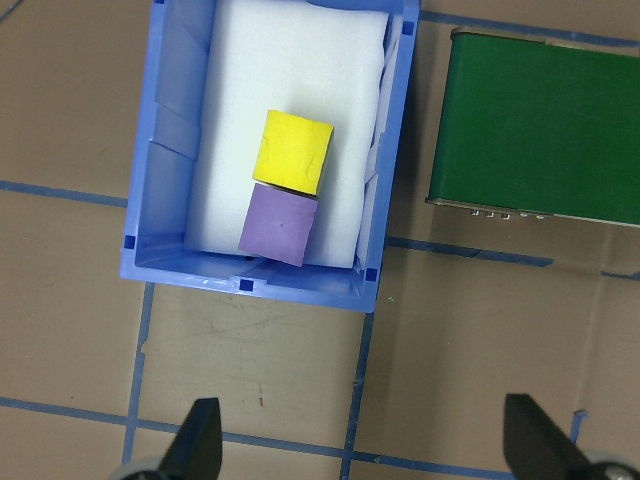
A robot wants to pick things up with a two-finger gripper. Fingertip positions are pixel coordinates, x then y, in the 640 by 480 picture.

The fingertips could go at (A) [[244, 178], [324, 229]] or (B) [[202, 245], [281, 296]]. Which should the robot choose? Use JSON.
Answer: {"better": "A", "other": "misses"}

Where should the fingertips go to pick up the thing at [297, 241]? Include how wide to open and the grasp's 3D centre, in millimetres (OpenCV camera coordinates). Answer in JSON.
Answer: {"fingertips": [[246, 181], [331, 199]], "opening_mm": 82, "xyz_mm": [-33, -47, 434]}

